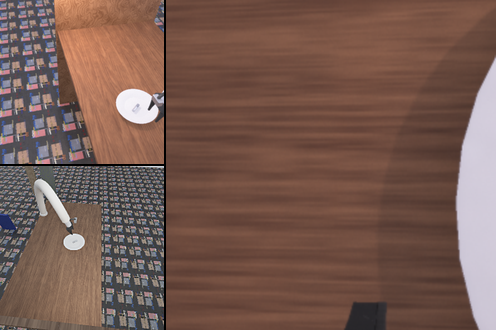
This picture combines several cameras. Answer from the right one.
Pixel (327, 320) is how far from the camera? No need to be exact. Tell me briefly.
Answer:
Along the camera's viewing axis, pixel (327, 320) is 19 centimeters out.
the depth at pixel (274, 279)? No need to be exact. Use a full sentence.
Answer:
The estimated depth of pixel (274, 279) from the camera is 19 centimeters.
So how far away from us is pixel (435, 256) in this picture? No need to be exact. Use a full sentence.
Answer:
The distance from the camera to pixel (435, 256) comes out to 18 centimeters.
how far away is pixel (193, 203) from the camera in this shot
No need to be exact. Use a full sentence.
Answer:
From the viewpoint of this photo, pixel (193, 203) is 20 centimeters away.
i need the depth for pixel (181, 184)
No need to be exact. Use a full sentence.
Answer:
The estimated depth of pixel (181, 184) from the camera is 20 centimeters.
